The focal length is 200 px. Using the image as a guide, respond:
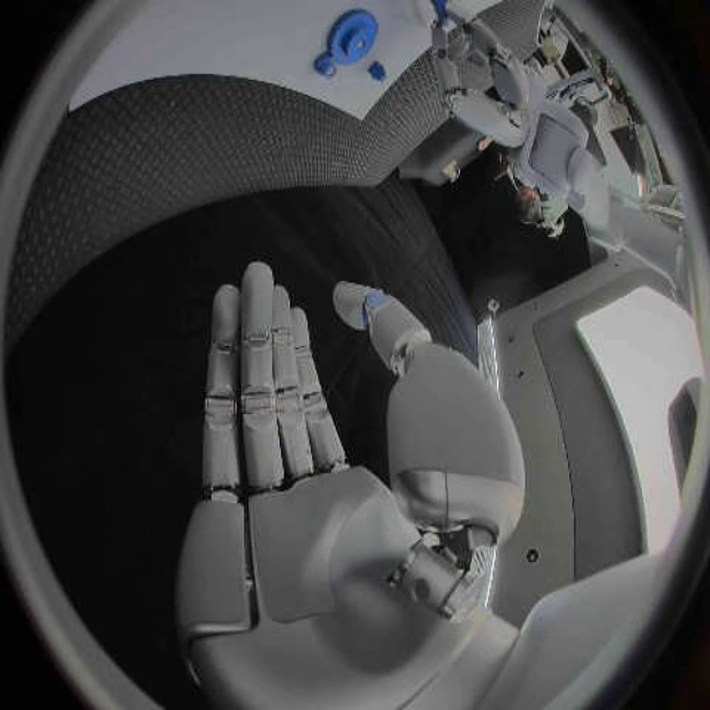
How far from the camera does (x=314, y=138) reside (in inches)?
9.69

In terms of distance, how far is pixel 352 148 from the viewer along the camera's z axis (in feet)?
1.115

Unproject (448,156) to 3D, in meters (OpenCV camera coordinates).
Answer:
(0.660, -1.051, 0.972)

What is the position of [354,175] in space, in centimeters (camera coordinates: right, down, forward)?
(1.5, -39.0, 46.0)

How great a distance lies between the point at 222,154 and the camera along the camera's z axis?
15.8cm

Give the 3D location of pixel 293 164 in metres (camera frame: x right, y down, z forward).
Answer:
(-0.094, -0.258, 0.274)

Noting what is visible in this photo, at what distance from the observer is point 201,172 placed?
154 mm

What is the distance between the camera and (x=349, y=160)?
37.8 centimetres

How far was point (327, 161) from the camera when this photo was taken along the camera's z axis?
1.090 feet

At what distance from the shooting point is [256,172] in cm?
22.7

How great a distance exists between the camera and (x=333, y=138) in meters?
0.274

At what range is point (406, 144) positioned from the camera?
453 millimetres
